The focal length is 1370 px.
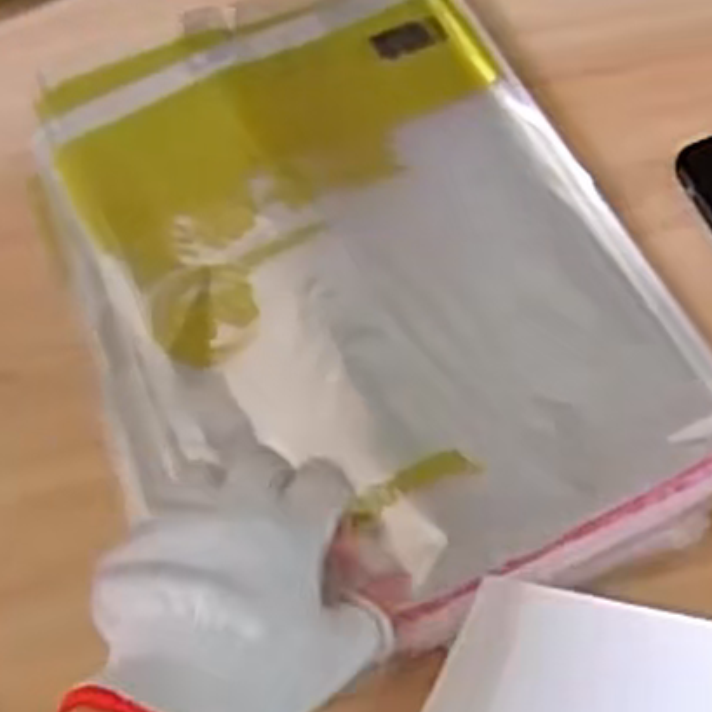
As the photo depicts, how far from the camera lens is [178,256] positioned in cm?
65.7

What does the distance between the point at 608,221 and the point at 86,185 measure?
257 mm

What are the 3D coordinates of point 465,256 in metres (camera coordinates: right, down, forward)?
(0.052, -0.047, 0.645)

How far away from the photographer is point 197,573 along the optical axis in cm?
49.7

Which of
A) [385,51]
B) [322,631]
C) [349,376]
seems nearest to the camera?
[322,631]

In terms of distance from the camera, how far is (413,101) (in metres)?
0.69

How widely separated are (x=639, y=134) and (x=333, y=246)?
0.16 metres

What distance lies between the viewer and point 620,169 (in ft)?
2.16

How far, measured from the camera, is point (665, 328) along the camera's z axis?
621mm

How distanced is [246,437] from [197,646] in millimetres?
145

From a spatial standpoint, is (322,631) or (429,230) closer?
(322,631)

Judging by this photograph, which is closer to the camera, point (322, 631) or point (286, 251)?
point (322, 631)

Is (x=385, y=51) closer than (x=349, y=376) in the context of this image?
No

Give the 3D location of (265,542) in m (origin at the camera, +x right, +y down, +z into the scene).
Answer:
(-0.033, 0.068, 0.504)

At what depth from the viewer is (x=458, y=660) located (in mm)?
546

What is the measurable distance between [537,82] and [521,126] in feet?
0.09

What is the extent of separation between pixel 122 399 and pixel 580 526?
214 millimetres

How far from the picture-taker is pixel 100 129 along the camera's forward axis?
703 millimetres

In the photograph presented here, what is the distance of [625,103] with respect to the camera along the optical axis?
0.68 metres

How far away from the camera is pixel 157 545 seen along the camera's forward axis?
51.2 centimetres

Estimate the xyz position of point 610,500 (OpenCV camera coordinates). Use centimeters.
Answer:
(11.0, 6.3, 59.5)

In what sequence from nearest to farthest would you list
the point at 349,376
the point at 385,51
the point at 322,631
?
the point at 322,631, the point at 349,376, the point at 385,51

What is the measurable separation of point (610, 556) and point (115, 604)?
0.20 m
